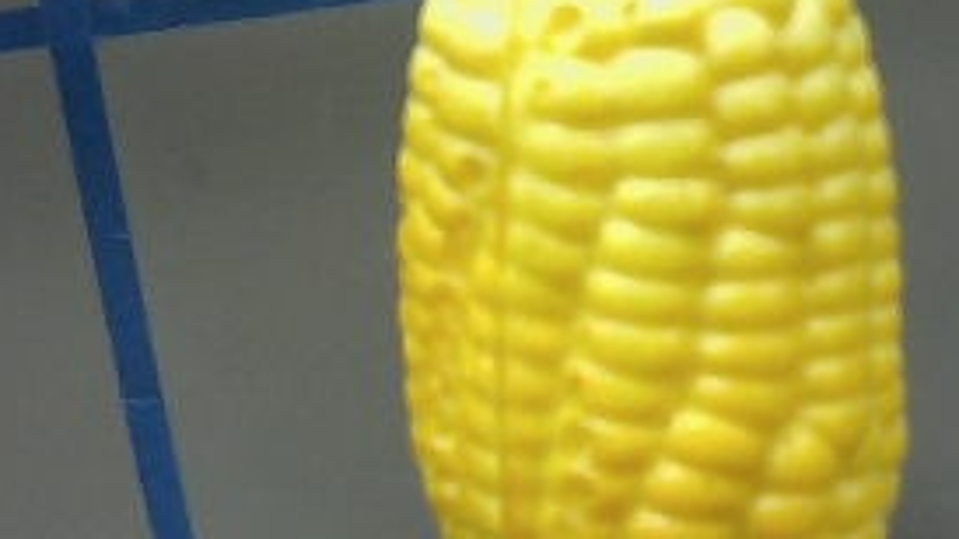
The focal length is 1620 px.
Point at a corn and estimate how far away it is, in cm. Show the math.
Location: (649, 281)
Endpoints: (401, 247), (894, 228)
Size in the image = √((894 − 401)² + (247 − 228)²) = 493 px
True size ≈ 4.1 cm
Depth = focal length × true size ÷ size in the image = 1620 × 4.1 ÷ 493 = 13.5 cm
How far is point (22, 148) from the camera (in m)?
0.376
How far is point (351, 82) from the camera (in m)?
0.383
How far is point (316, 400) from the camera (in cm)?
40.6
